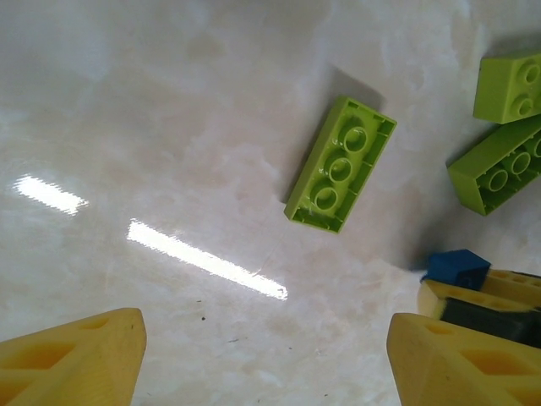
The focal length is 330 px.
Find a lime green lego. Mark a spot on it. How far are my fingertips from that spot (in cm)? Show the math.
Where the fingertips would meet: at (267, 327), depth ~ 9.4 cm
Lime green lego: at (356, 133), depth ~ 16.2 cm
Ahead = object depth - fingertip depth = 16.2 - 9.4 = 6.8 cm
Right of the fingertips ~ 4.4 cm
Down from the fingertips ~ -7.0 cm
Total distance = sqrt(ahead**2 + right**2 + down**2) = sqrt(6.8**2 + 4.4**2 + (-7.0)**2) = 10.7 cm
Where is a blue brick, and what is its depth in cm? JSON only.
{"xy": [461, 268], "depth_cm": 19.8}
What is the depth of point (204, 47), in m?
0.14
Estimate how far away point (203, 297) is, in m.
0.18
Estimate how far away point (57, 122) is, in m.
0.13
